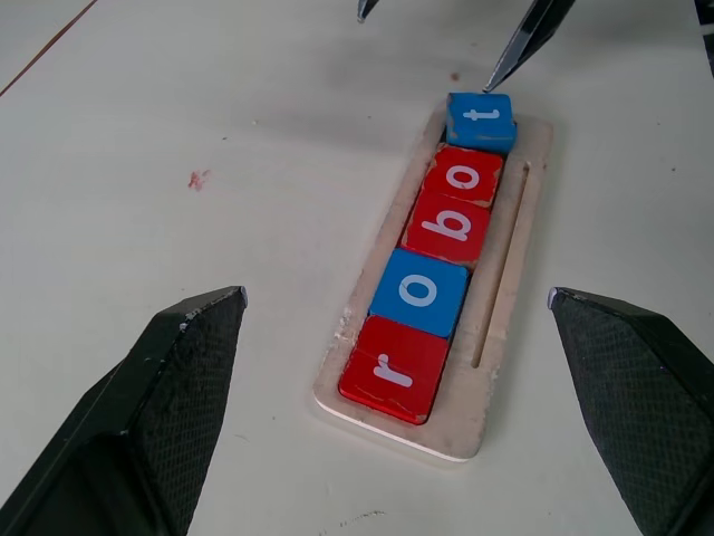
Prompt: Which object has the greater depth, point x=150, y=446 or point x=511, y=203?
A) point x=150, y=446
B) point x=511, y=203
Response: B

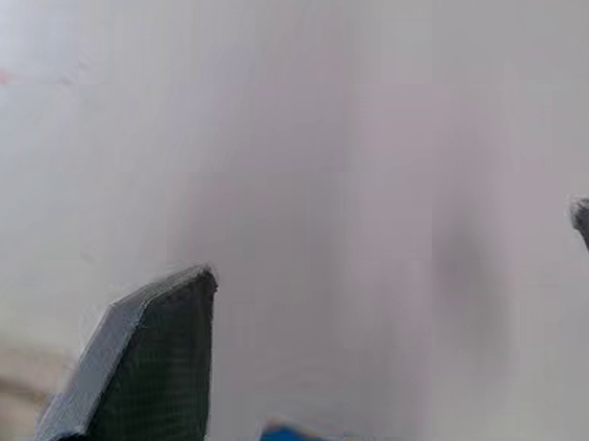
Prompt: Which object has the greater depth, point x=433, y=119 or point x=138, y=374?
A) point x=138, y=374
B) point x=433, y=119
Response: B

